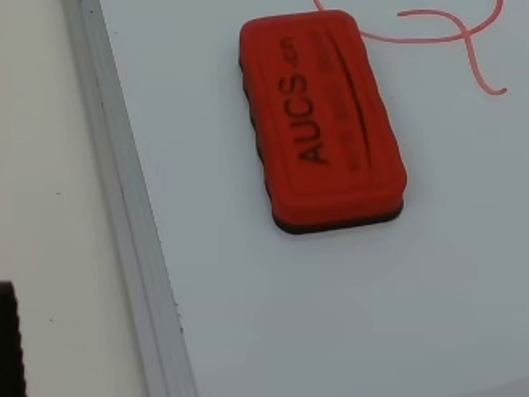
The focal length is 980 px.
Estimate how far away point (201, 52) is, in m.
0.485
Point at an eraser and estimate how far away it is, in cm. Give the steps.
Location: (320, 122)
Opposite edges: (257, 134), (384, 106)
Size in pixels = sqrt((384 - 257)**2 + (134 - 106)**2) = 130 px
Actual size ~ 5.9 cm
Distance = focal length * actual size / size in pixels = 980 * 5.9 / 130 = 44.5 cm
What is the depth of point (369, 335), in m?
0.389
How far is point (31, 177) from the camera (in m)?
0.433
